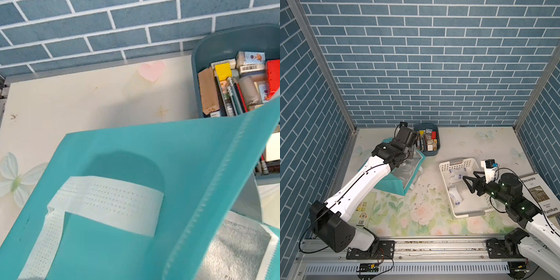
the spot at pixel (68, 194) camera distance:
7 inches
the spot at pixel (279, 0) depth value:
16 inches
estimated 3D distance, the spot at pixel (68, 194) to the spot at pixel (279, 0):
18 inches
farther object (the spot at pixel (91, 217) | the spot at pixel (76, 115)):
the spot at pixel (76, 115)
